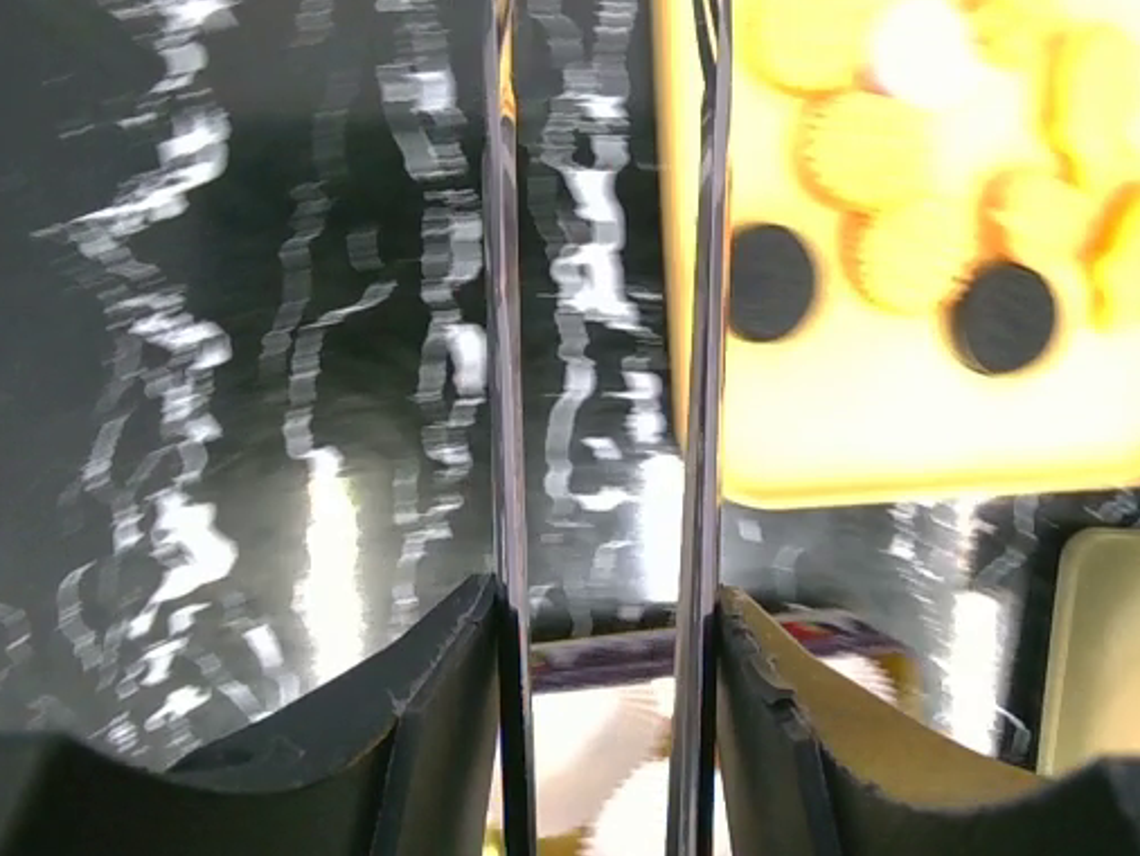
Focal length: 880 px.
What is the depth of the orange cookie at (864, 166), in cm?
34.0
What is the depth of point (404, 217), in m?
0.34
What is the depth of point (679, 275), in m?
0.34
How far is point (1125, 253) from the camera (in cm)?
35.2
